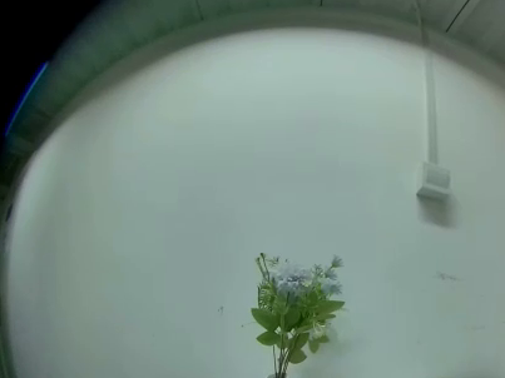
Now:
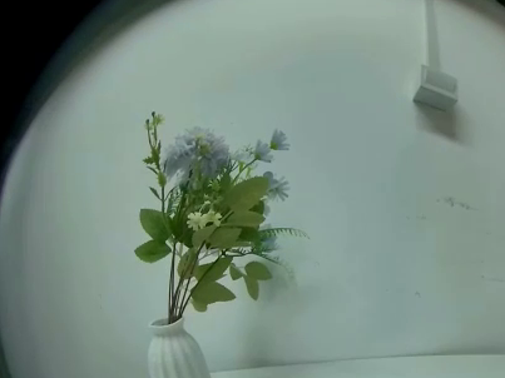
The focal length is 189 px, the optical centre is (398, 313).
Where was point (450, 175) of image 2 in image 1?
[444, 255]
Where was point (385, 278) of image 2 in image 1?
[401, 334]
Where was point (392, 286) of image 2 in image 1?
[406, 338]
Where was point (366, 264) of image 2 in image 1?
[388, 325]
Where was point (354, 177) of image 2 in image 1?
[378, 265]
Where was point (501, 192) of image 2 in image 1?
[484, 259]
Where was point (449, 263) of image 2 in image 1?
[444, 319]
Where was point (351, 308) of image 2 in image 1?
[378, 355]
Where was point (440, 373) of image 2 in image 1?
out of view
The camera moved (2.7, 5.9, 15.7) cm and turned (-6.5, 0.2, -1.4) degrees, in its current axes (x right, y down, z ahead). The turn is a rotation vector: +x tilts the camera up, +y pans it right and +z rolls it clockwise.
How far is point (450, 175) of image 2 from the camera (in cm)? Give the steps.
Match in image 1: (444, 255)
Lens distortion: too large to triangulate
Depth ≈ 31.7 cm
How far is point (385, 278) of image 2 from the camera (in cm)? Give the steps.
Match in image 1: (401, 334)
Lens distortion: small
Corrected for the turn = (401, 334) rotated by (6.5, -0.2, 1.4) degrees = (400, 313)
Disparity in y = 313 − 278 = 35 px
Pixels from centre = 313 − 313 = 0 px
Depth = (focal length × move down − pixels from centre × move ahead) ÷ disparity = (189 × 5.9 − 0 × 15.7) ÷ 35 = (1115.1 − 0) ÷ 35 = 1115.1 ÷ 35 = 31.9 cm
